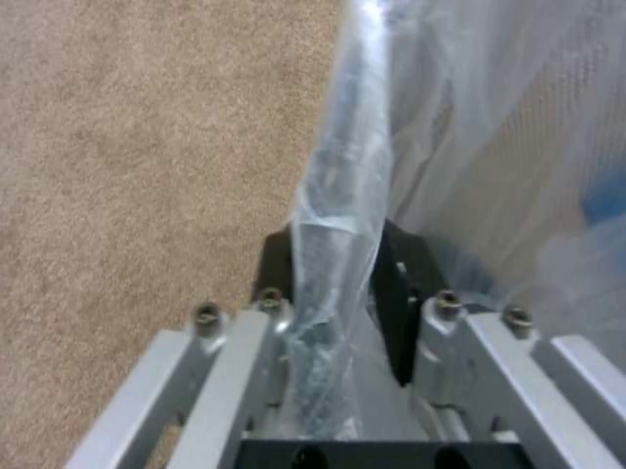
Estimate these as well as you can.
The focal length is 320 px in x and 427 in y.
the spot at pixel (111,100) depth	390 millimeters
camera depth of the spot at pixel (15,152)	372 millimeters
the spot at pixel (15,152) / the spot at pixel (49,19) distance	146 millimeters
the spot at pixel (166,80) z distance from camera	396 millimeters
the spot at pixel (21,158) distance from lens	371 millimeters
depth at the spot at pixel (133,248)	347 millimeters
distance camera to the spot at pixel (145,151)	375 millimeters
